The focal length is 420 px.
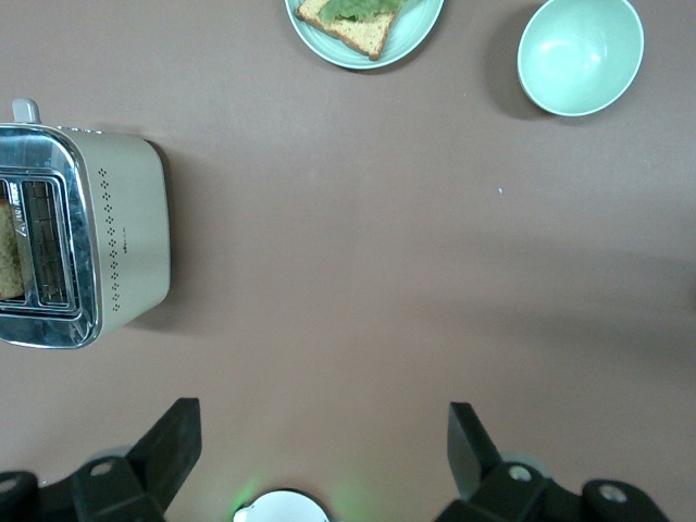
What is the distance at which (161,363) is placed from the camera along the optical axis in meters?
0.68

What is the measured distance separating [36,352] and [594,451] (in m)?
0.91

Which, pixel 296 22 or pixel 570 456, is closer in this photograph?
pixel 296 22

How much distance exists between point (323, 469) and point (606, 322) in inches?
19.31

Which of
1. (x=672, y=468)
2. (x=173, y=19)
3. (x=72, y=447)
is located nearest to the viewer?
(x=173, y=19)

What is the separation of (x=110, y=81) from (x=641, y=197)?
73.9 centimetres

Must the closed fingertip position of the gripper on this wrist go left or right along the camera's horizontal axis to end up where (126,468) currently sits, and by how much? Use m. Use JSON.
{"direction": "left", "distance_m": 0.047}

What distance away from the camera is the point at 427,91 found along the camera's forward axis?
0.55 m

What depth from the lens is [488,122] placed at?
0.55m

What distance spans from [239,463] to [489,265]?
52.0 centimetres

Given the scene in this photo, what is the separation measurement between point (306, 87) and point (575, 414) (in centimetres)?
61.3

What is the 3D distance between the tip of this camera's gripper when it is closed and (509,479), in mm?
80

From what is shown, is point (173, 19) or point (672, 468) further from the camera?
point (672, 468)

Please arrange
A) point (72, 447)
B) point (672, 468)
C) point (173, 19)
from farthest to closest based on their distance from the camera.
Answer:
point (72, 447) → point (672, 468) → point (173, 19)

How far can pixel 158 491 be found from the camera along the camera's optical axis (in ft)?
0.39

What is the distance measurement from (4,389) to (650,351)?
1.03 meters

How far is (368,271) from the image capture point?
610 millimetres

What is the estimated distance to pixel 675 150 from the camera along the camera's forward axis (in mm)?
533

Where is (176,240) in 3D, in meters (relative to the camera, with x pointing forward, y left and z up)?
(0.628, 0.261, 0.037)

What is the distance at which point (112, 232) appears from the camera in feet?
1.58

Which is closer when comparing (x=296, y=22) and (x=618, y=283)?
(x=296, y=22)

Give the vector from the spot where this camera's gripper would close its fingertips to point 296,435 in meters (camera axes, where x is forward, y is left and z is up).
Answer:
(0.518, 0.079, -0.214)

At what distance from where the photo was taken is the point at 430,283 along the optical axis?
0.60 metres

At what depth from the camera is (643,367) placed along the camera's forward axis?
0.60 meters

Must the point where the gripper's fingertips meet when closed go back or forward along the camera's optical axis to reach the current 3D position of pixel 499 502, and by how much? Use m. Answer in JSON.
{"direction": "back", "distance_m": 0.072}

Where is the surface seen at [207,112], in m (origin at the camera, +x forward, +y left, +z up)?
(0.582, 0.200, 0.212)

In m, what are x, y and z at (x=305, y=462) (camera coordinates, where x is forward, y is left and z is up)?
(0.693, 0.077, -0.325)
